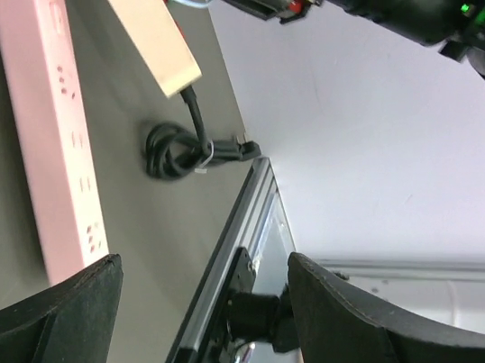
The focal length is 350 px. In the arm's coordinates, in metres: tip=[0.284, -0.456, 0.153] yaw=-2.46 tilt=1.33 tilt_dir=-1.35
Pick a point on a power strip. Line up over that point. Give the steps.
Power strip: at (32, 30)
Going straight down, the gripper lands at: (13, 267)
Gap right in the picture ~ -0.030 m (measured in the arm's xy plane; from this camera angle, the point appears right of the landing spot)
Gap up in the picture ~ 0.128 m
Picture right, in the arm's axes = (cos(yaw), sin(yaw)) = (cos(-2.46), sin(-2.46)) = (-0.777, -0.630)
Picture up, in the arm's axes = (-sin(yaw), cos(yaw)) = (0.630, -0.777)
Move = gap right * picture right + gap up * picture up = -0.030 * (-0.777, -0.630) + 0.128 * (0.630, -0.777) = (0.104, -0.081) m
Target = tip + move = (0.284, -0.456) + (0.104, -0.081) = (0.388, -0.537) m
Distance to move = sqrt(0.104**2 + (-0.081)**2) = 0.132 m
Lined up before moving (within 0.02 m)? 0.132 >= 0.02, so no
